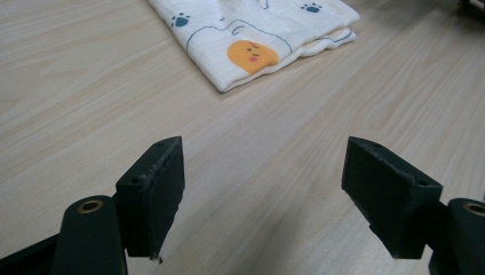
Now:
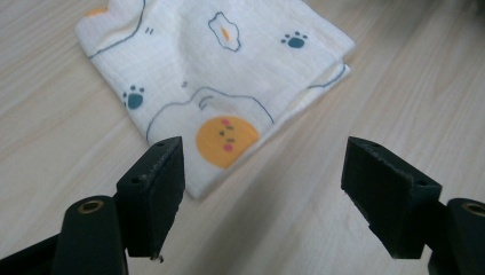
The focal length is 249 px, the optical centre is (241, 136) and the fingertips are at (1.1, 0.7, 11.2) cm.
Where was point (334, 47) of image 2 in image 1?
[343, 15]
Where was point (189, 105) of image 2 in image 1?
[224, 31]
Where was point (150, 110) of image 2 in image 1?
[193, 27]
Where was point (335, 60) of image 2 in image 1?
[344, 22]
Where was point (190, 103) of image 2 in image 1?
[225, 30]
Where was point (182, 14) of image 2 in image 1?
out of view
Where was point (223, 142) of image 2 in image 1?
[249, 55]
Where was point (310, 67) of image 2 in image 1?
[323, 23]
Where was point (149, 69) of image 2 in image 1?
[195, 6]
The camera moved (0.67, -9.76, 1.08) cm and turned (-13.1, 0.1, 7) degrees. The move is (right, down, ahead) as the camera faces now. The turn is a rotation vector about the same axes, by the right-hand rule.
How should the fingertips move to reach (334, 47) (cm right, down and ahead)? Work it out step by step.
Same point in image 1: (343, 15)
Lens distortion: small
Corrected for the turn = (343, 15) rotated by (13.1, -0.1, -7) degrees = (337, -80)
Shift in y = -80 - 47 = -127 px
Pixels from centre = -80 - 136 = -216 px
Depth = (focal length × move down - pixels from centre × move ahead) / shift = (249 × (-9.76) - (-216) × 1.08) / (-127) = (-2430.24 - (-233.28)) / (-127) = -2196.96 / (-127) = 17.3 cm
Right of the camera = (x - centre x) × depth / focal length = (334 - 241) × 17.3 / 249 = 6.5 cm
Down from the camera = (y - centre y) × depth / focal length = (47 - 136) × 17.3 / 249 = -6.2 cm
Offset = (right, down, depth) - fingertips = (6.5, -6.2, 17.3) - (1.1, 0.7, 11.2) = (5.4, -6.9, 6.1) cm
Between the fingers? no
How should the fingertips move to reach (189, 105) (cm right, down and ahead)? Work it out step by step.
Same point in image 1: (224, 31)
Lens distortion: small
Corrected for the turn = (224, 31) rotated by (13.1, -0.1, -7) degrees = (203, -41)
Shift in y = -41 - 105 = -146 px
Pixels from centre = -41 - 136 = -177 px
Depth = (focal length × move down - pixels from centre × move ahead) / shift = (249 × (-9.76) - (-177) × 1.08) / (-146) = (-2430.24 - (-191.16)) / (-146) = -2239.08 / (-146) = 15.3 cm
Right of the camera = (x - centre x) × depth / focal length = (189 - 241) × 15.3 / 249 = -3.2 cm
Down from the camera = (y - centre y) × depth / focal length = (105 - 136) × 15.3 / 249 = -1.9 cm
Offset = (right, down, depth) - fingertips = (-3.2, -1.9, 15.3) - (1.1, 0.7, 11.2) = (-4.3, -2.6, 4.1) cm
Between the fingers? no
